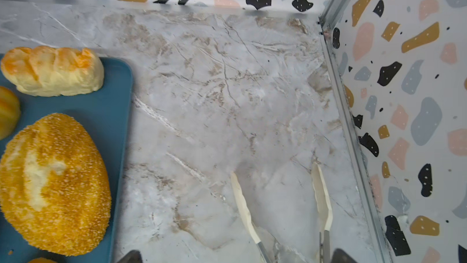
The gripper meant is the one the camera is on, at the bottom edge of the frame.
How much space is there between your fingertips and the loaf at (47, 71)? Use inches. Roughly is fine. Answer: 13 inches.
